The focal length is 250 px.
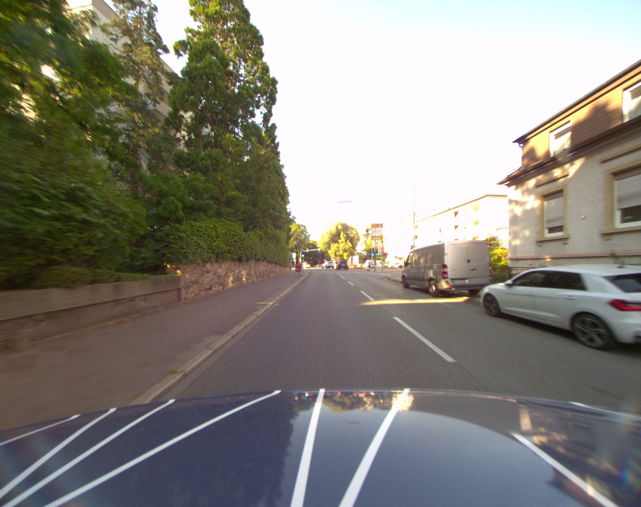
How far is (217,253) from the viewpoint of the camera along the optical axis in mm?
11003

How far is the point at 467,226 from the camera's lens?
46.5 metres

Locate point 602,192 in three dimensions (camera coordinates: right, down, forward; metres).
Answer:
(10.24, -2.18, 9.11)

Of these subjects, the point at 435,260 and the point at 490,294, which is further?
the point at 435,260

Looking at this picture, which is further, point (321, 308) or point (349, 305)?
point (349, 305)

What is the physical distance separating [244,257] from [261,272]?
17.3 feet

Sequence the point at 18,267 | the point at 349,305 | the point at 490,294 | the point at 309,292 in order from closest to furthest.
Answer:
the point at 18,267 < the point at 490,294 < the point at 349,305 < the point at 309,292

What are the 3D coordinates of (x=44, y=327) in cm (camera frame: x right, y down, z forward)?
(-487, 131, 439)

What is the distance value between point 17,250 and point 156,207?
9.30 meters

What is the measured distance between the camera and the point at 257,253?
1711 centimetres

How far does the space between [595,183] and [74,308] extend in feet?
53.0

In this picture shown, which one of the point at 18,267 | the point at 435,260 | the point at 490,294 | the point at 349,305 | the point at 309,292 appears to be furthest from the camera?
the point at 309,292

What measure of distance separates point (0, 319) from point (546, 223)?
17.3 m

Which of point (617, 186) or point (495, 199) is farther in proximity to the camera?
point (495, 199)

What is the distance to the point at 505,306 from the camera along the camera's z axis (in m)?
6.28

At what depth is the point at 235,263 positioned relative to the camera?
13870 millimetres

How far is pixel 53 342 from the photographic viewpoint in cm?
455

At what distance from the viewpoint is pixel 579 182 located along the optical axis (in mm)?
9949

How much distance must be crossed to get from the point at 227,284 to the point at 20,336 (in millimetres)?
8514

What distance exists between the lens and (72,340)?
16.1 ft

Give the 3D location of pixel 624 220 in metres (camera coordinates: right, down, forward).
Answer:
(10.54, -1.11, 8.63)

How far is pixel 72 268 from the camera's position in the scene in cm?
522

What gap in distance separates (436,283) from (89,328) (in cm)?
1086
